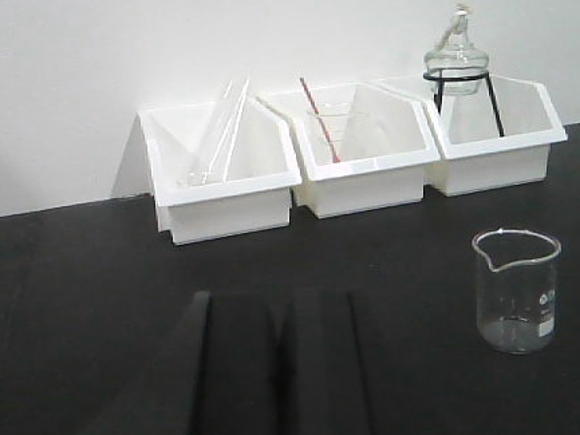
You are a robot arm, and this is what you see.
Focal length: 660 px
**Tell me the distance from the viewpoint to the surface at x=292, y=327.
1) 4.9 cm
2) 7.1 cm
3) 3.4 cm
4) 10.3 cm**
4)

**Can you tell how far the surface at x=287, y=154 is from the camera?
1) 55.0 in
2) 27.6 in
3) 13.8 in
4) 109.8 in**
2)

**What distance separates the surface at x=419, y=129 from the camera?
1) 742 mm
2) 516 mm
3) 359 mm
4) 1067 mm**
1)

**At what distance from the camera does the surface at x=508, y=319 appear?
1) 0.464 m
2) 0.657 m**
1)

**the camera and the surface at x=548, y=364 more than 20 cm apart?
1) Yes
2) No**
1)

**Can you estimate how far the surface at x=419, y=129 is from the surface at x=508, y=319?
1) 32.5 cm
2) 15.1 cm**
1)

